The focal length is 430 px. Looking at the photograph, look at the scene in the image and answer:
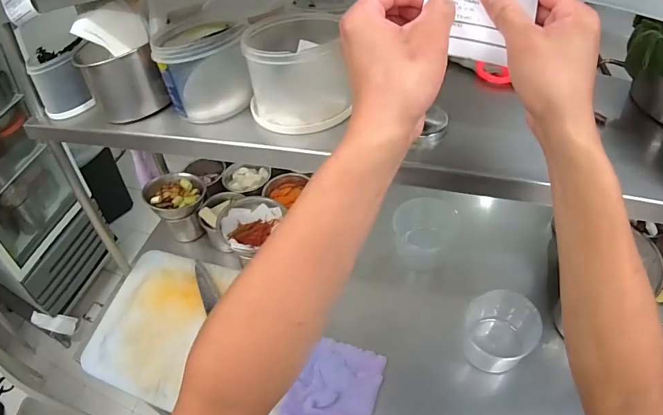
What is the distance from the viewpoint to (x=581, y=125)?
0.756 feet

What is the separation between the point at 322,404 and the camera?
677 millimetres

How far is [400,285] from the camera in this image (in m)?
0.932

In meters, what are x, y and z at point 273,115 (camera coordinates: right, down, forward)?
(-0.068, -0.106, 0.483)

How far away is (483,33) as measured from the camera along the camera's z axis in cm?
27.1

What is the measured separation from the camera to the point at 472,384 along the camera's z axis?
0.764 metres

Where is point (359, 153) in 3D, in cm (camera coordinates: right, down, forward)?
(1.7, -3.2, 25.1)

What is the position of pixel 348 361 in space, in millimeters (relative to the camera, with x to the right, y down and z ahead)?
(31, 280, 737)

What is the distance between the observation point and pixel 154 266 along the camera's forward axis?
909 millimetres

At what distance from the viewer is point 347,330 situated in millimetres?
905

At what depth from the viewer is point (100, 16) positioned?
42.5cm

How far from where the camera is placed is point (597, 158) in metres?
0.235

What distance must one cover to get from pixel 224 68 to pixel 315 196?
0.316 meters
